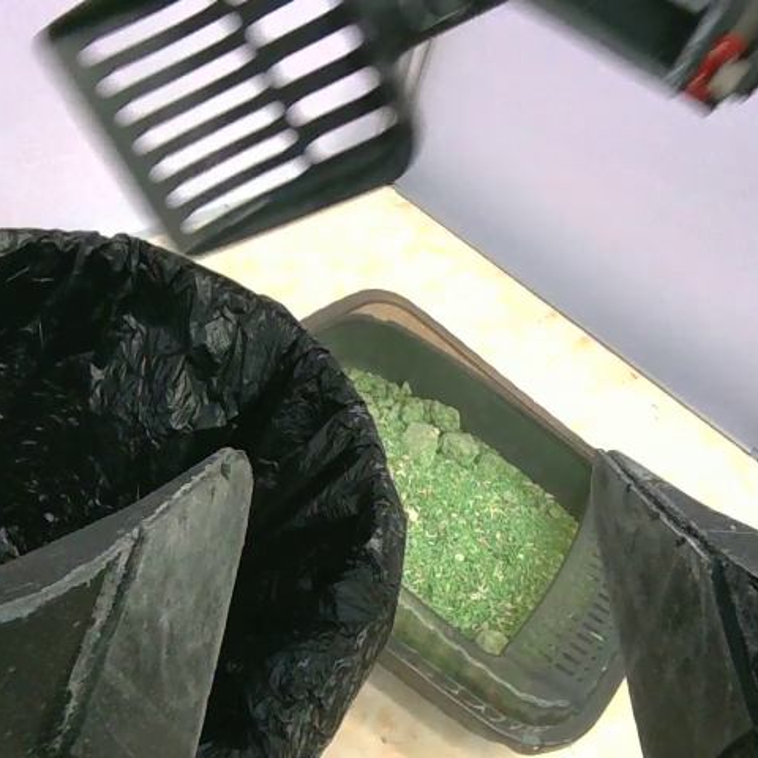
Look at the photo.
What's the fingertip-to-target distance if the target is the black slotted scoop seen at (237, 90) (m)?
=> 0.177
